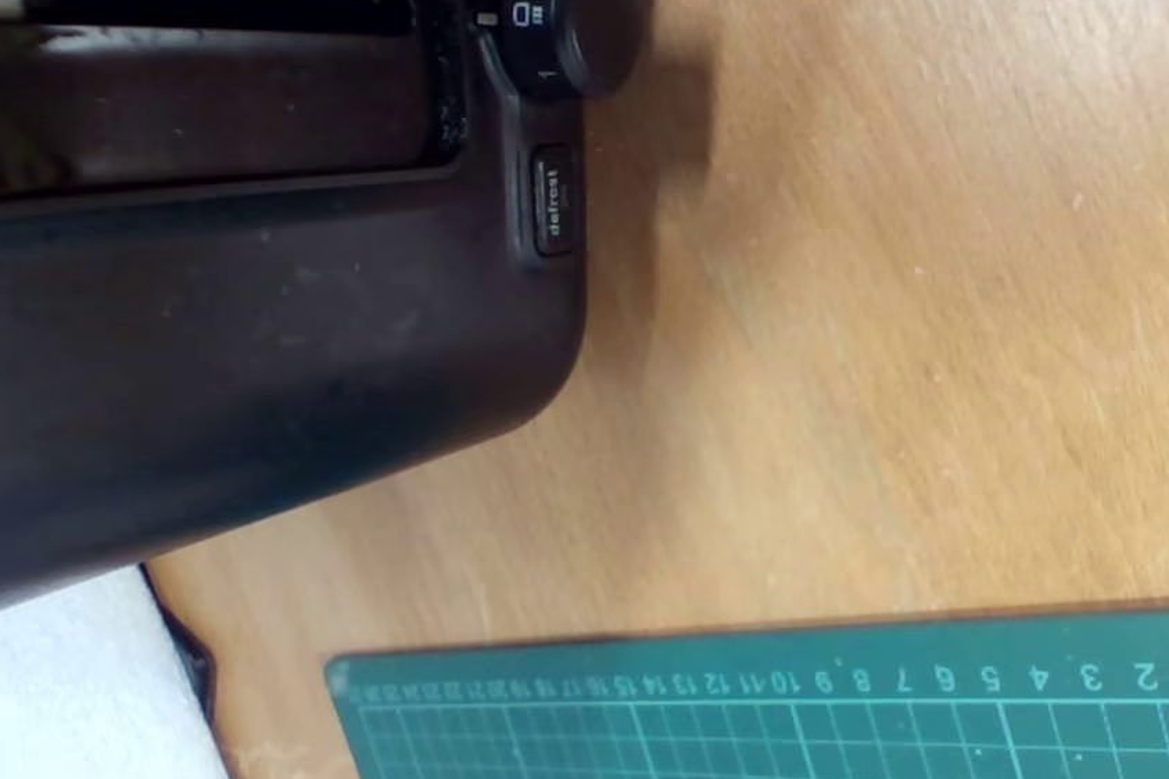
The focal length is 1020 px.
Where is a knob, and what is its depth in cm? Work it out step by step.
Position in the image: (572, 27)
Endpoints: (498, 31), (644, 31)
Size in pixels = 644 - 498 = 146 px
True size ≈ 3.8 cm
Depth = focal length · true size / size in pixels = 1020 · 3.8 / 146 = 26.5 cm
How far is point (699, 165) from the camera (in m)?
0.305
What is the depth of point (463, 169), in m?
0.246
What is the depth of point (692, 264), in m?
0.316
